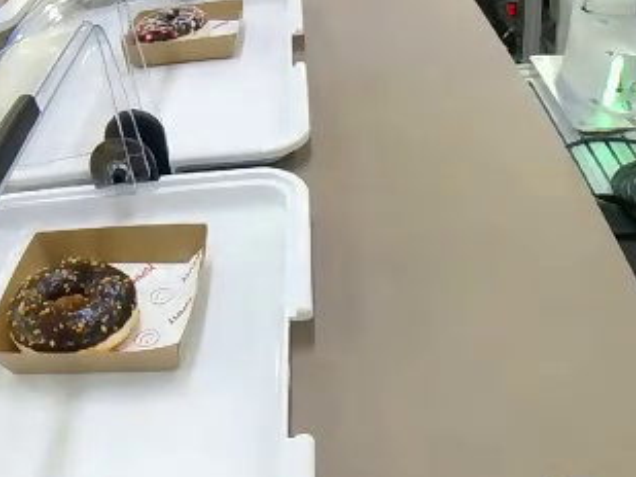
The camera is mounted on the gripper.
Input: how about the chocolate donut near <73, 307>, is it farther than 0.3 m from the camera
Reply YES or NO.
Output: YES
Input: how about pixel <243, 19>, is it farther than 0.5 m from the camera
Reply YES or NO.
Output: YES
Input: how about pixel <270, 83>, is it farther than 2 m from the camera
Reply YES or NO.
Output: NO
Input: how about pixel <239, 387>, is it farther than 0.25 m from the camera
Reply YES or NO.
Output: YES
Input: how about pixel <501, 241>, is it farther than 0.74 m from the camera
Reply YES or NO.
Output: NO
